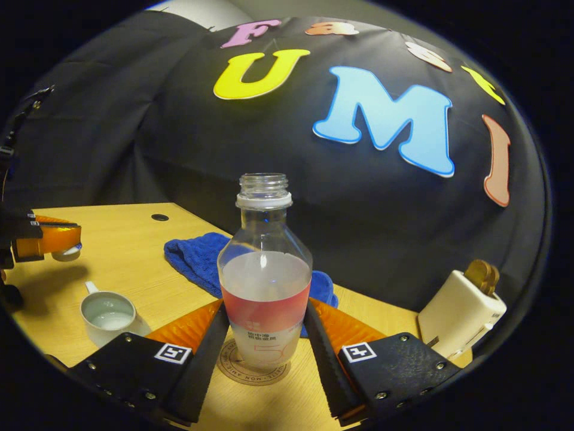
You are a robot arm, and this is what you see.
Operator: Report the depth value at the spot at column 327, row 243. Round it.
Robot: 45cm.
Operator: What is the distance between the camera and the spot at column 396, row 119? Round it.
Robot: 34cm.
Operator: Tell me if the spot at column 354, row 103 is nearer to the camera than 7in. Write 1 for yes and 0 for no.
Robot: 0
